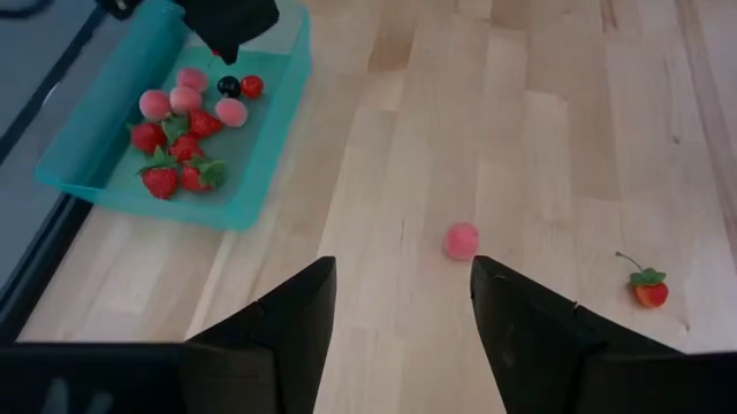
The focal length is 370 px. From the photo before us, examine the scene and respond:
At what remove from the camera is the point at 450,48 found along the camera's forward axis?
1.517ft

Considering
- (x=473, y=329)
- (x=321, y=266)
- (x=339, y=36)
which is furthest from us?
(x=339, y=36)

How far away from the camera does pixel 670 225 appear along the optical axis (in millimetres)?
354

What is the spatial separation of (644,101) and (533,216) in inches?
8.23

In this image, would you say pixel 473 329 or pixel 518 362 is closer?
pixel 518 362

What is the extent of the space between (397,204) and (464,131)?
0.380 feet

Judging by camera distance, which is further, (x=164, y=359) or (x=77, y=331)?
(x=77, y=331)

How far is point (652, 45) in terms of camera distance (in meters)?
0.46

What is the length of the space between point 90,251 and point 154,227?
62mm

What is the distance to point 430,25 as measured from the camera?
0.48 metres

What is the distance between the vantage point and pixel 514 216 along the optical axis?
0.36 metres

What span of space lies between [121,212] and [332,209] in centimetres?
21.0

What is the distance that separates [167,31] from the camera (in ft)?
1.46

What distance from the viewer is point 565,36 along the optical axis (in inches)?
18.41

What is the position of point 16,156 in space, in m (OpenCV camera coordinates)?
(-0.420, -0.064, 0.436)

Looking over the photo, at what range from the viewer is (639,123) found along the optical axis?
40.7cm

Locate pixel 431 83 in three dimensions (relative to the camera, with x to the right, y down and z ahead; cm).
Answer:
(7.0, -15.1, 43.8)
